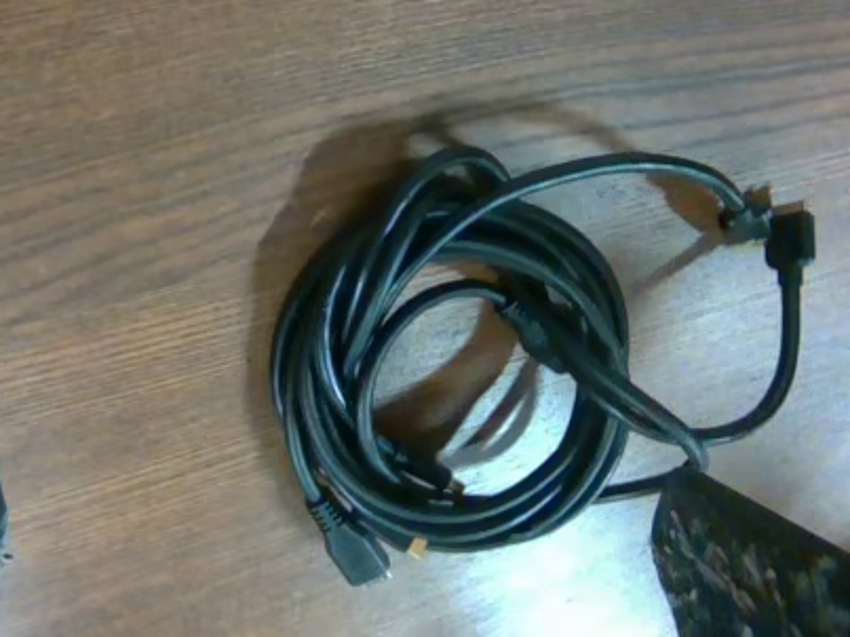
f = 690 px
### how should u move the fingers to reach the plug near [357, 553] (side, height, depth)
Answer in mm.
right by 5, down by 115, forward by 90

